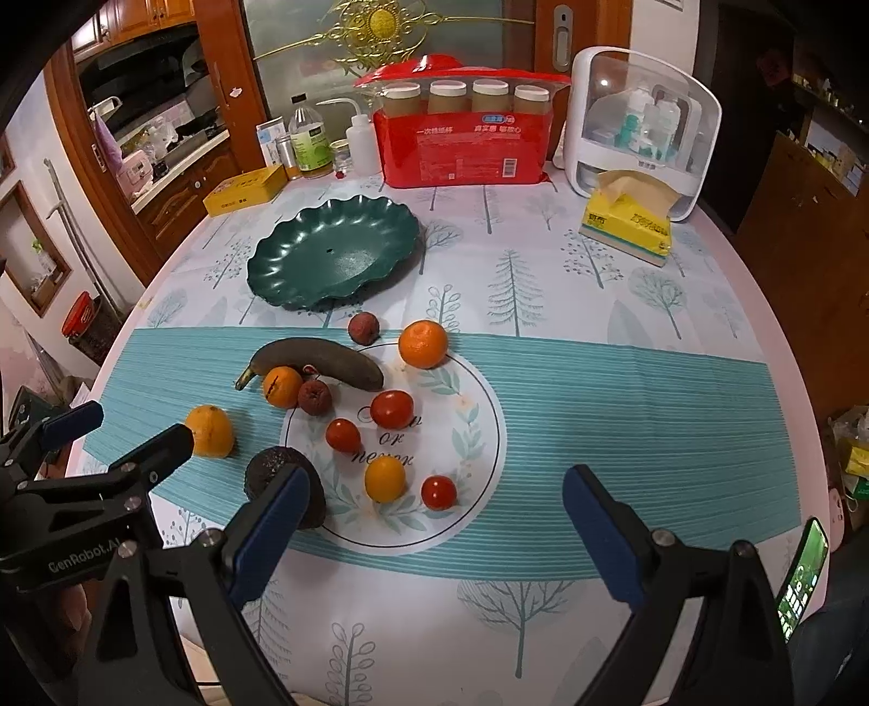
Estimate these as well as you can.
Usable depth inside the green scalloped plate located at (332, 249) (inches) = 0.7
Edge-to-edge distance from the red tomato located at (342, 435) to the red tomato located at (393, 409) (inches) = 0.6
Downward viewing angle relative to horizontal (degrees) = 55
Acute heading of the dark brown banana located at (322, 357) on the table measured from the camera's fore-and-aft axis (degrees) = 84
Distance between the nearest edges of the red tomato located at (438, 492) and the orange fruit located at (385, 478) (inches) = 0.6
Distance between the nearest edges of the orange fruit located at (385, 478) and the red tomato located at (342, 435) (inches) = 1.0
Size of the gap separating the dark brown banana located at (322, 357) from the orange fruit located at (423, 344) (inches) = 0.9
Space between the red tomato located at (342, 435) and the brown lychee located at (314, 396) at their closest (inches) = 0.8
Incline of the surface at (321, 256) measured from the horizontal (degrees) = 0
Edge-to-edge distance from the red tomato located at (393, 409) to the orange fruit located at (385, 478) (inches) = 1.1
